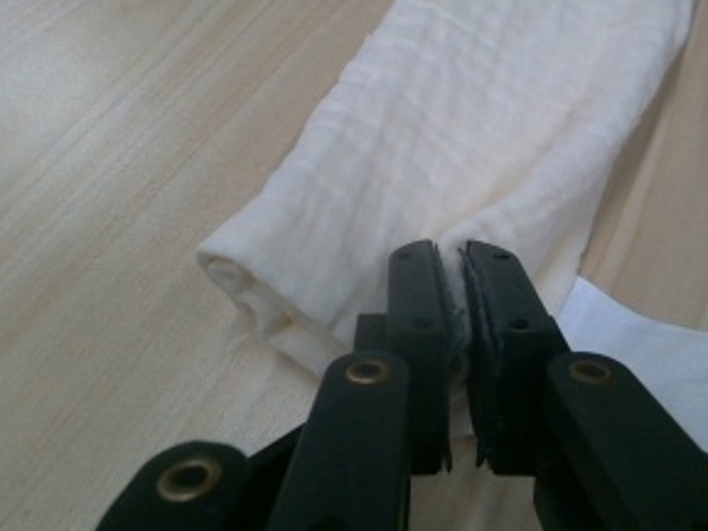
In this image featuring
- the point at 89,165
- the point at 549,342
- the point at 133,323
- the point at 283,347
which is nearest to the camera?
the point at 549,342

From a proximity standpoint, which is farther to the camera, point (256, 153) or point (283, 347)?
point (256, 153)

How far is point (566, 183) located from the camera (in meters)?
0.113

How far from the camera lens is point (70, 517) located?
0.106 meters

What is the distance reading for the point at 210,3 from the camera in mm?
173

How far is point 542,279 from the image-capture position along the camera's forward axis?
10.3 centimetres

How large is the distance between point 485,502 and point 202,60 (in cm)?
14.0

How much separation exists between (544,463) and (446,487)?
34 millimetres

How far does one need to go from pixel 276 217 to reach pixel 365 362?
0.040m

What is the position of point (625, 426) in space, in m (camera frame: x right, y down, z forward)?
(0.031, 0.018, 0.059)

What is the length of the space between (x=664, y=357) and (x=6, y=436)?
0.423 ft

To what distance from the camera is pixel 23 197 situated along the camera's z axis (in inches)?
5.56

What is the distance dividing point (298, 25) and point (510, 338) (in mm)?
130

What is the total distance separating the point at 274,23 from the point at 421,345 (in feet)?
0.425

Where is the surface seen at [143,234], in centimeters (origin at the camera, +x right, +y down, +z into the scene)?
(-5.1, -0.8, 13.4)

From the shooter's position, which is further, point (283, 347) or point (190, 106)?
point (190, 106)

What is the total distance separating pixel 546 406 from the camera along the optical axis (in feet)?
0.227

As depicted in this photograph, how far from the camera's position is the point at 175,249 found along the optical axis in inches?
5.16

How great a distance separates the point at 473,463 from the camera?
103 mm

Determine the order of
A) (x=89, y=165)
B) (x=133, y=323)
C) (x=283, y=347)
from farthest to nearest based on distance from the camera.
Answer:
1. (x=89, y=165)
2. (x=133, y=323)
3. (x=283, y=347)

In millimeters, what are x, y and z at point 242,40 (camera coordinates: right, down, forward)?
(-34, -68, 163)

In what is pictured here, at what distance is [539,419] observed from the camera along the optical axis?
0.075 m
